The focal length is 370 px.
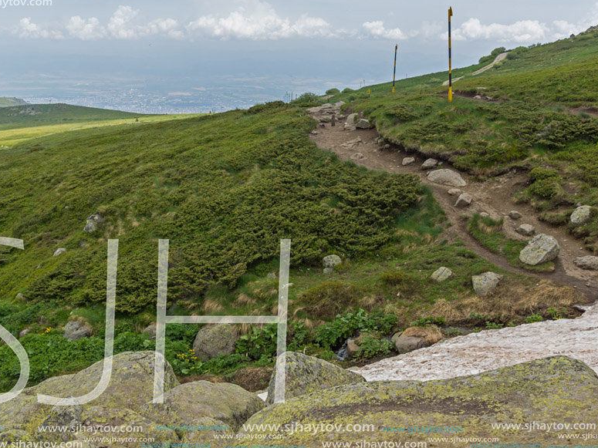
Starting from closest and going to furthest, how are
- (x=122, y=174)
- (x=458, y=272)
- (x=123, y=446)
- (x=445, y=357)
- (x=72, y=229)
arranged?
(x=123, y=446), (x=445, y=357), (x=458, y=272), (x=72, y=229), (x=122, y=174)

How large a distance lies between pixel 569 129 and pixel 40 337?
105 feet

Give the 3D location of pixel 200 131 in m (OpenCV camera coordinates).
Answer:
(-12.12, -11.36, 45.80)

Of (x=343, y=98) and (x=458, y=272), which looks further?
(x=343, y=98)

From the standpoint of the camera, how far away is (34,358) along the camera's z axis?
49.5ft

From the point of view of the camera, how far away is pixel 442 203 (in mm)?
22122

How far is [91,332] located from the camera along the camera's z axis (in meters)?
17.2

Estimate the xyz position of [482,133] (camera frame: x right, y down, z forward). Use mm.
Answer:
(13097, -6445, 26994)

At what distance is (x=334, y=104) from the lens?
49.1 meters

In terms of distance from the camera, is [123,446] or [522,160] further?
[522,160]

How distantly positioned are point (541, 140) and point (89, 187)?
35.4 meters

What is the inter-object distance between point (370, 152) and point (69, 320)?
23703 mm

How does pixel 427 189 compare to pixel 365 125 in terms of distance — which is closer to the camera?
pixel 427 189

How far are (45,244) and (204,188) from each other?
1236 cm

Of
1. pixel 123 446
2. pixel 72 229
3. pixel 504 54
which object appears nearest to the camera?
pixel 123 446

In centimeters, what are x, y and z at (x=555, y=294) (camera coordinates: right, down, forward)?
(1000, 277, 1476)

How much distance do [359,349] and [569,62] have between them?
2181 inches

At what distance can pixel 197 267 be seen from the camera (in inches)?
787

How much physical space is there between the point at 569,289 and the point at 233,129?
117ft

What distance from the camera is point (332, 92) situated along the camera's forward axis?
6824cm

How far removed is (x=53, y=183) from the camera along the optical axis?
37749 millimetres

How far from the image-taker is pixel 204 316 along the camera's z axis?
17239 mm

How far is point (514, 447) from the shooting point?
15.0 feet
